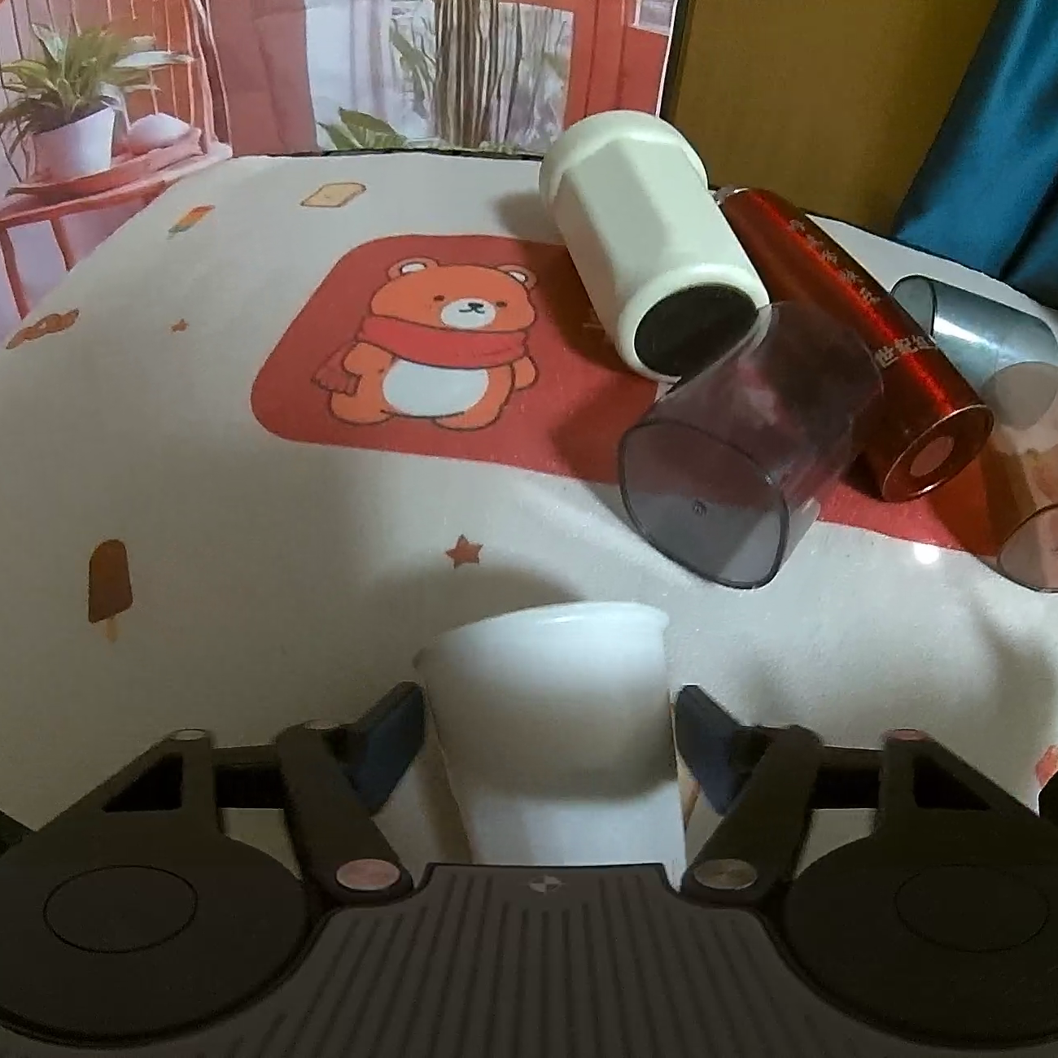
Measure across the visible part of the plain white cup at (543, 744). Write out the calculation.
Real span ≈ 5.2 cm
Opposite edges: (442, 752), (671, 734)
Apparent span = √((671 − 442)² + (752 − 734)²) = 230 px
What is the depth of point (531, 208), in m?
0.353
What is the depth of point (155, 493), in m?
0.210
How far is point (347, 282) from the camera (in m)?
0.295
